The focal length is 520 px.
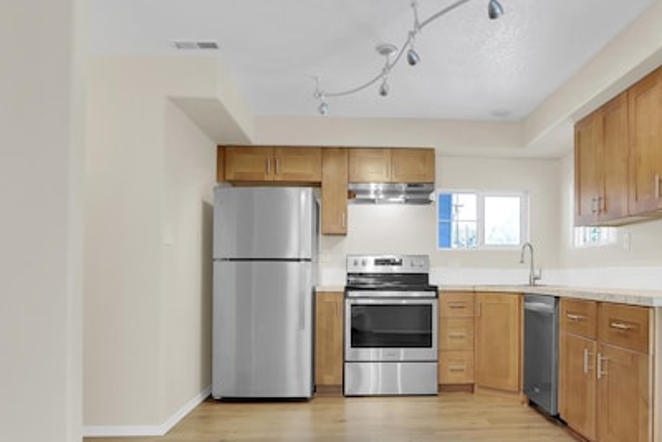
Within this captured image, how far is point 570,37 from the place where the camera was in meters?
3.03

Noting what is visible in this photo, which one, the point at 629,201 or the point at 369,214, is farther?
the point at 369,214

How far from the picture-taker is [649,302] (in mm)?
2194

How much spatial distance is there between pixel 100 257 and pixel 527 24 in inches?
114

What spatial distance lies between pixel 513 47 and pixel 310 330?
8.43 feet

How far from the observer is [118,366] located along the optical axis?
340cm

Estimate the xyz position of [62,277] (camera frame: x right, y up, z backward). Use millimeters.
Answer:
(-1126, -252, -2364)

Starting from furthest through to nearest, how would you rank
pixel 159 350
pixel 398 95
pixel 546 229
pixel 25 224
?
pixel 546 229 > pixel 398 95 > pixel 159 350 > pixel 25 224

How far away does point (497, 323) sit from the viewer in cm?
423

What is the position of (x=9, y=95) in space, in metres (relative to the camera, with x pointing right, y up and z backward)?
(-1.34, 0.52, -2.46)

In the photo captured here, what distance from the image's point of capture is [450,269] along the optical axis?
5052 millimetres

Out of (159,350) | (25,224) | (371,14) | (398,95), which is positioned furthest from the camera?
(398,95)

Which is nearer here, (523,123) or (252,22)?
(252,22)

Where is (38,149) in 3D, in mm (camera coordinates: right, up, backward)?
(-1218, 286, -2426)

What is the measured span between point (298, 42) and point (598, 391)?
2.68 metres

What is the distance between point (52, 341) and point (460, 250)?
3705 mm

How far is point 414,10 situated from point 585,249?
2.72 m

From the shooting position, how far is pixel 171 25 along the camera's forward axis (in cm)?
319

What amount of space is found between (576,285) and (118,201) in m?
3.73

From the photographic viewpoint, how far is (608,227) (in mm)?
3881

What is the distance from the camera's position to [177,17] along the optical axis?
309cm

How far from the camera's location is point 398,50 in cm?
331
